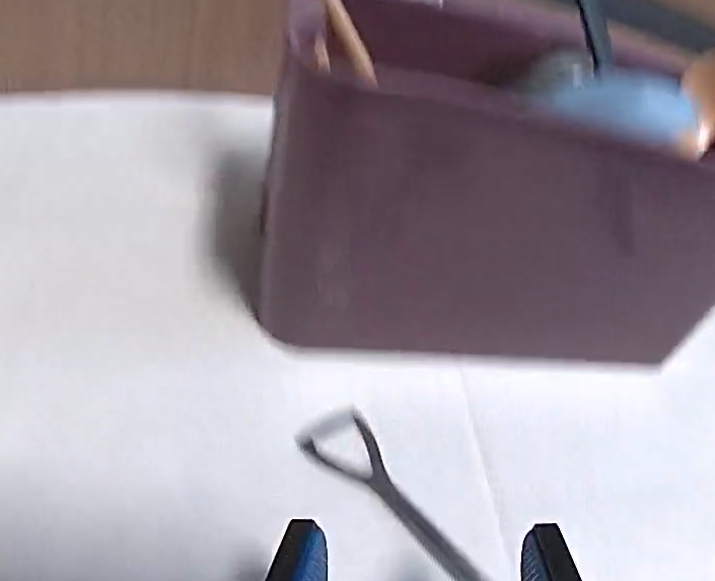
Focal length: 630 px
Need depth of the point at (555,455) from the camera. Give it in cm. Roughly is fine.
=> It's about 20 centimeters away.
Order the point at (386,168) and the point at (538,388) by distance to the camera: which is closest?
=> The point at (386,168), by the look of it.
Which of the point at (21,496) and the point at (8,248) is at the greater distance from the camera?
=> The point at (8,248) is the farther one.
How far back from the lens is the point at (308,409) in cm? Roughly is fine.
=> Looks like 20 centimeters.
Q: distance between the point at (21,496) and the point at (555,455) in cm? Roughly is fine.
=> It comes to 17 centimeters.
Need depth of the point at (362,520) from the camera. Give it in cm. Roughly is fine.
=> Maybe 17 centimeters.
